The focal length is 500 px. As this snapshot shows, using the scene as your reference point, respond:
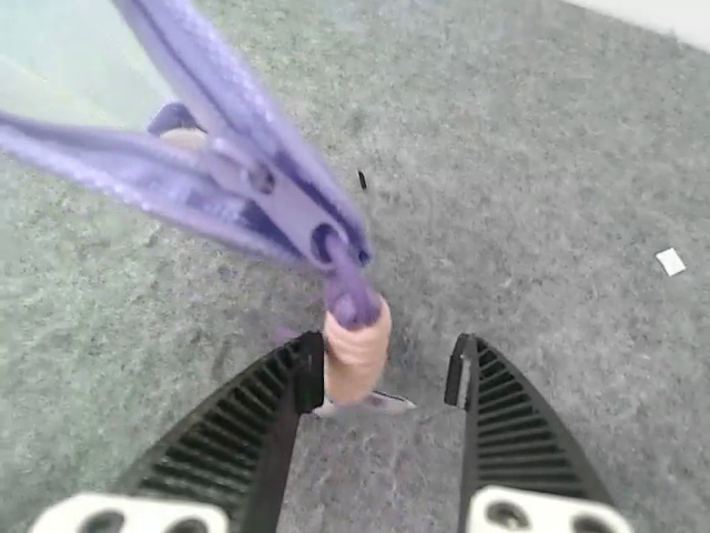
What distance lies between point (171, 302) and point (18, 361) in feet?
0.271

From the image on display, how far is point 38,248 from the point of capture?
0.304 metres

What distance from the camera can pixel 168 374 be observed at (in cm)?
25.9

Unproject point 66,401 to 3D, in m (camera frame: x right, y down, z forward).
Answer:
(-0.143, 0.070, 0.255)

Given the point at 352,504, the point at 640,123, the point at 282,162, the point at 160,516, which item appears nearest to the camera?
the point at 160,516

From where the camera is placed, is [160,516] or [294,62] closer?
[160,516]

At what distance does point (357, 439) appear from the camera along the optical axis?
0.777ft

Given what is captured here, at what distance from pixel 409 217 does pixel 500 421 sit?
20.7 cm

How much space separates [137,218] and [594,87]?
0.308 meters

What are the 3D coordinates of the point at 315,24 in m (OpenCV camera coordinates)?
(-0.026, -0.182, 0.390)

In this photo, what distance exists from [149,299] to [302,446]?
12.0cm

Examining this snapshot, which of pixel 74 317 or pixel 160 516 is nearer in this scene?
pixel 160 516

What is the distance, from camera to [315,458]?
0.767 ft

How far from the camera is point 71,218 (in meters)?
0.314

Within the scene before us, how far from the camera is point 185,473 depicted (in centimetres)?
8.8

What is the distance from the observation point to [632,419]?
23.3 cm

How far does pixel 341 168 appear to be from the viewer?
0.318 m

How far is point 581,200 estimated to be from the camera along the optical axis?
294 mm

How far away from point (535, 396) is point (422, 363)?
151 mm

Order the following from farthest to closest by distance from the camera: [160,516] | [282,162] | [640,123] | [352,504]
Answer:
[640,123], [352,504], [282,162], [160,516]

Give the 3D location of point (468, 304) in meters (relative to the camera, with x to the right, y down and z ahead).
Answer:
(0.063, 0.023, 0.267)

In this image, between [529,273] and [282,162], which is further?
[529,273]

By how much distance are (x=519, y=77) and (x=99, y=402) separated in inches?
12.84
